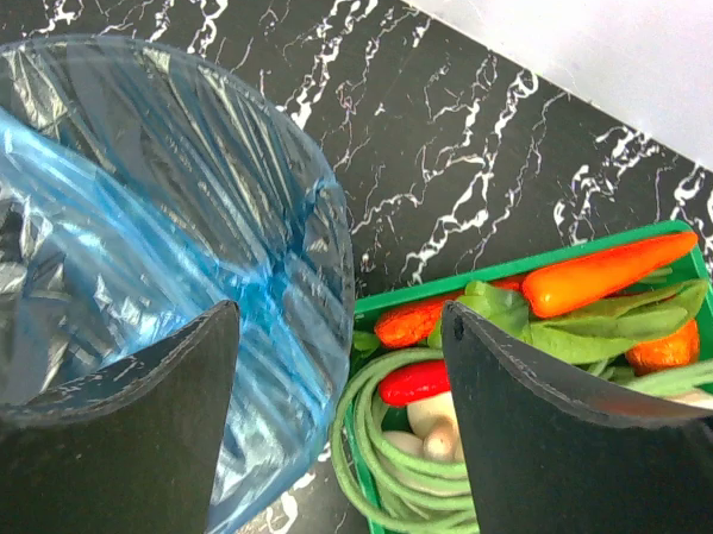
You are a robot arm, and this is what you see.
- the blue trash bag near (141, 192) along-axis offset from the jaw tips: 7 cm
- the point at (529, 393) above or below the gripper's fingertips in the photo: Below
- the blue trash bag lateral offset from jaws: Left 9 cm
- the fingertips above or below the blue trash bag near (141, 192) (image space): Below
